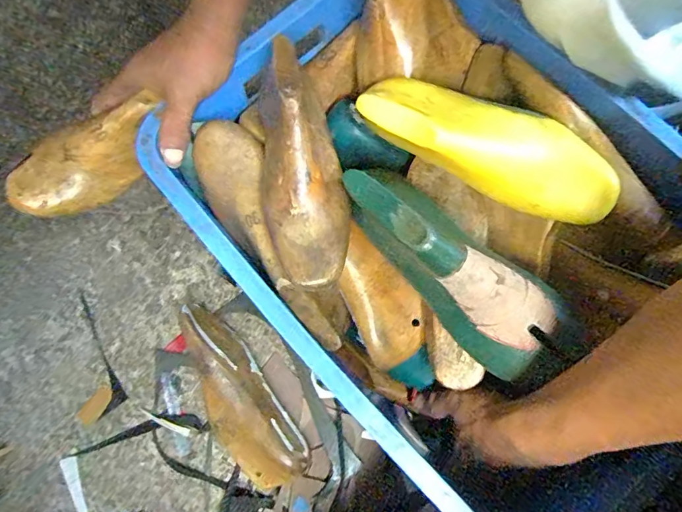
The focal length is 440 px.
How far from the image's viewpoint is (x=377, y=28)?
0.421m

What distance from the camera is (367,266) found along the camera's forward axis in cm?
43.6

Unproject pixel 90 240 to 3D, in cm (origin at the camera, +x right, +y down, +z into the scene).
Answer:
(-37.4, -2.3, 66.1)

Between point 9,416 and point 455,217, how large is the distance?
646 mm

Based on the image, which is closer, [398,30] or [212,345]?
[398,30]

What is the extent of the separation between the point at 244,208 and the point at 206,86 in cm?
11.3

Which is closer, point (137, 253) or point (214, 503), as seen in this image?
point (214, 503)

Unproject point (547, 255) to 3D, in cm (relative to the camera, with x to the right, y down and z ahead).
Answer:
(19.5, -0.1, 42.0)

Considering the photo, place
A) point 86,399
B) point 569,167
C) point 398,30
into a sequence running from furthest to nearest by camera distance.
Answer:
point 86,399, point 398,30, point 569,167

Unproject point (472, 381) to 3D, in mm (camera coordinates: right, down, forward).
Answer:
(122, 117, 413)

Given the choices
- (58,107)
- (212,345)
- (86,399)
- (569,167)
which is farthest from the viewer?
(58,107)

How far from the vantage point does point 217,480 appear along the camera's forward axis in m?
0.584

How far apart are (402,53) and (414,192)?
0.133 m

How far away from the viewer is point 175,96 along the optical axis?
39.5cm

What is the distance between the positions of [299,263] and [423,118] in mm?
155

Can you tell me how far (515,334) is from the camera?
1.201ft

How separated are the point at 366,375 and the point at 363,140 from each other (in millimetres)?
259

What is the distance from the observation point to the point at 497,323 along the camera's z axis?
0.364 m

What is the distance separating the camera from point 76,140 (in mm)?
410

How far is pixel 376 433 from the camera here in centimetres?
35.3

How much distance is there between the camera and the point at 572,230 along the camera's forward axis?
0.427 metres

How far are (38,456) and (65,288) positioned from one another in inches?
9.04

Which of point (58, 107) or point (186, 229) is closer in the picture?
point (186, 229)
